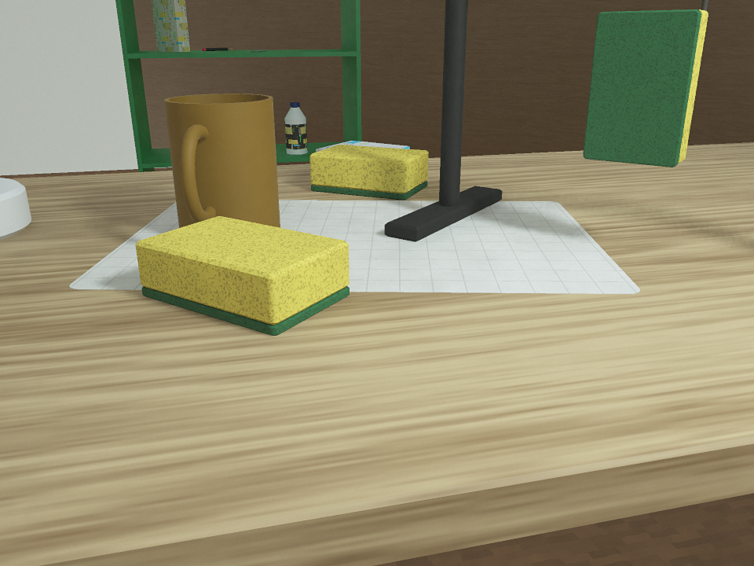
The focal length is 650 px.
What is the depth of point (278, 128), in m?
4.73
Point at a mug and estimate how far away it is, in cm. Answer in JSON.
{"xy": [224, 157], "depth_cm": 47.9}
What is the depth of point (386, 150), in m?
0.68
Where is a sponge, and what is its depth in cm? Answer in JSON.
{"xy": [369, 171], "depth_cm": 63.9}
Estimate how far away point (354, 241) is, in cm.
51.1
